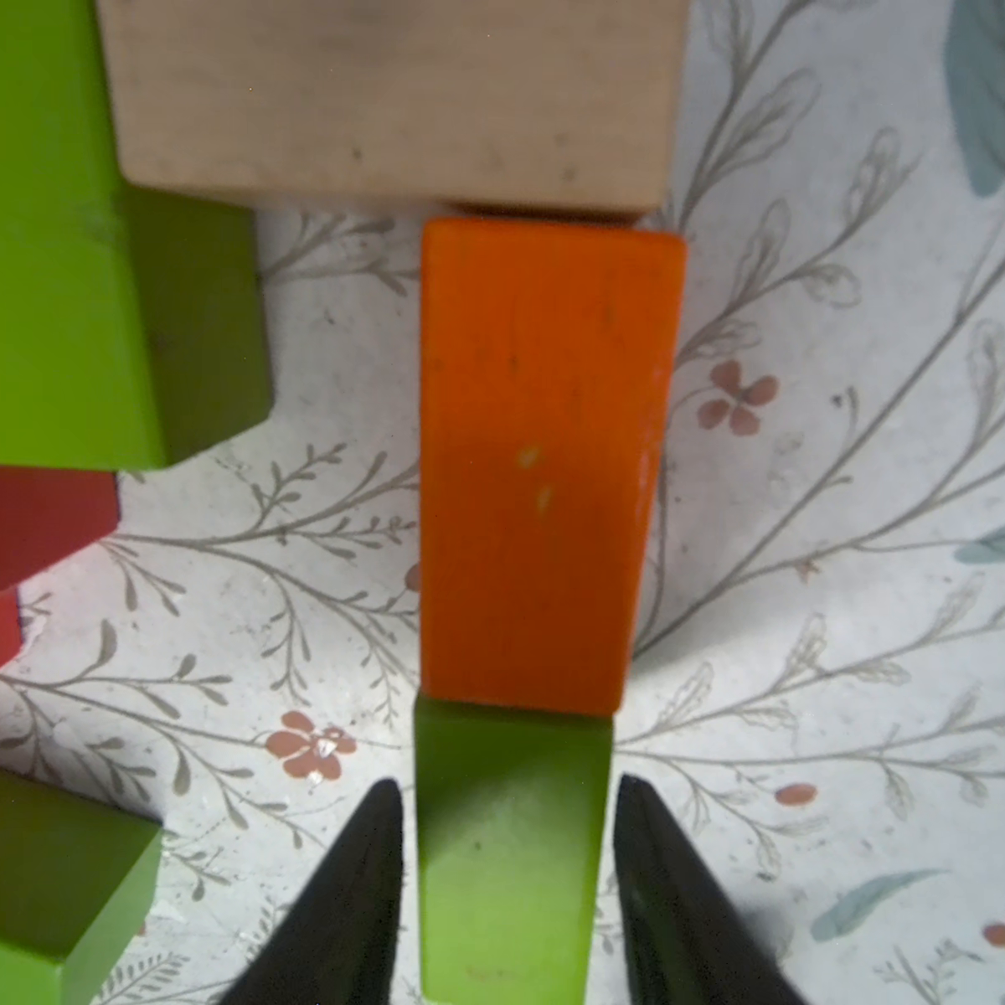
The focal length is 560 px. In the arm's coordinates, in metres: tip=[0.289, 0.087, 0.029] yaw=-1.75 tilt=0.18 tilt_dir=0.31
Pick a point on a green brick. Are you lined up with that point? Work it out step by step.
Green brick: pixel (510, 852)
Spot straight below the gripper: (520, 814)
Gap right in the picture: about -0.001 m
Gap up in the picture: about 0.001 m
Picture right, in the arm's axes = (cos(yaw), sin(yaw)) = (cos(-1.75), sin(-1.75)) = (-0.178, -0.984)
Picture up, in the arm's axes = (-sin(yaw), cos(yaw)) = (0.984, -0.178)
Move = gap right * picture right + gap up * picture up = -0.001 * (-0.178, -0.984) + 0.001 * (0.984, -0.178) = (0.001, 0.001) m
Target = tip + move = (0.289, 0.087) + (0.001, 0.001) = (0.290, 0.088) m
Distance to move = sqrt(0.001^2 + 0.001^2) = 0.001 m
Lined up (within 0.02 m)? 0.001 < 0.02, so yes
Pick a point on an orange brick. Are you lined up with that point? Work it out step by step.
Orange brick: pixel (539, 471)
Spot straight below the gripper: (520, 814)
Gap right in the picture: about 0.002 m
Gap up in the picture: about 0.058 m
Picture right, in the arm's axes = (cos(yaw), sin(yaw)) = (cos(-1.75), sin(-1.75)) = (-0.178, -0.984)
Picture up, in the arm's axes = (-sin(yaw), cos(yaw)) = (0.984, -0.178)
Move = gap right * picture right + gap up * picture up = 0.002 * (-0.178, -0.984) + 0.058 * (0.984, -0.178) = (0.057, -0.012) m
Target = tip + move = (0.289, 0.087) + (0.057, -0.012) = (0.346, 0.075) m
Distance to move = sqrt(0.057^2 + (-0.012)^2) = 0.058 m
Lined up (within 0.02 m)? 0.058 >= 0.02, so no
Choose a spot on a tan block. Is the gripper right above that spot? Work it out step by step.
Tan block: pixel (401, 94)
Spot straight below the gripper: (520, 814)
Gap right in the picture: about -0.012 m
Gap up in the picture: about 0.096 m
Picture right, in the arm's axes = (cos(yaw), sin(yaw)) = (cos(-1.75), sin(-1.75)) = (-0.178, -0.984)
Picture up, in the arm's axes = (-sin(yaw), cos(yaw)) = (0.984, -0.178)
Move = gap right * picture right + gap up * picture up = -0.012 * (-0.178, -0.984) + 0.096 * (0.984, -0.178) = (0.097, -0.005) m
Target = tip + move = (0.289, 0.087) + (0.097, -0.005) = (0.386, 0.082) m
Distance to move = sqrt(0.097^2 + (-0.005)^2) = 0.097 m
Lined up (within 0.02 m)? 0.097 >= 0.02, so no
